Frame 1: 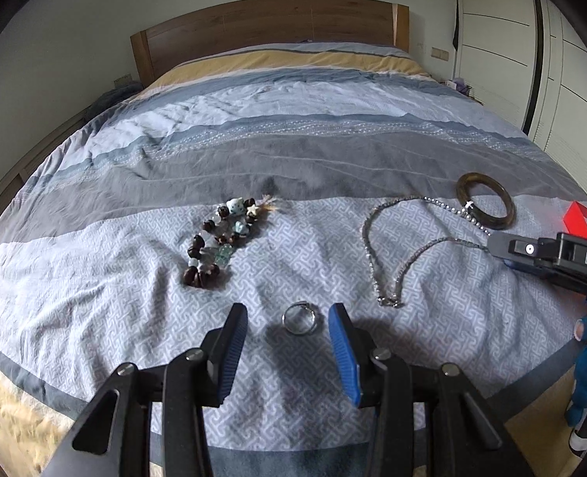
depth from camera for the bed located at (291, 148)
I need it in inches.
10.6
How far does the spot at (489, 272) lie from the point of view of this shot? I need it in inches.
5.4
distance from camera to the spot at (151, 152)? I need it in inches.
12.5
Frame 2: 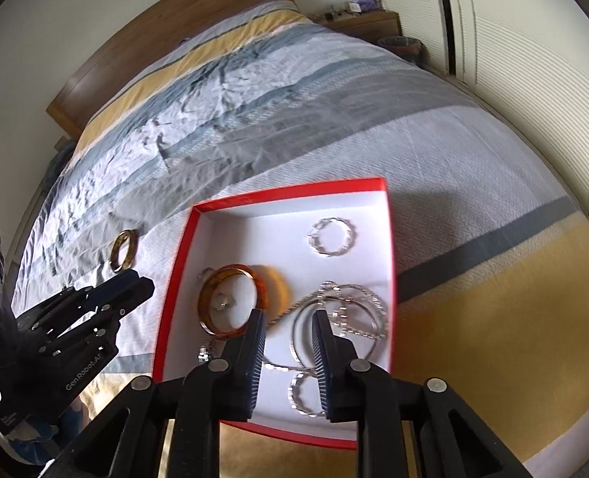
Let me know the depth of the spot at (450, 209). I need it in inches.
8.0
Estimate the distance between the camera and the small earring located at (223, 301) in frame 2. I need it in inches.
9.3
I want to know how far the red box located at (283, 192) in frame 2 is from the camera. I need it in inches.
9.1
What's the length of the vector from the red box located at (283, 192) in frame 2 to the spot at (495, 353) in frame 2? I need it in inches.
9.0
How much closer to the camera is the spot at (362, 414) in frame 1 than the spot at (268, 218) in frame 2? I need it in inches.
6.7
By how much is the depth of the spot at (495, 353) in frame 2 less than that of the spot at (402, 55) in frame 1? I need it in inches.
32.1
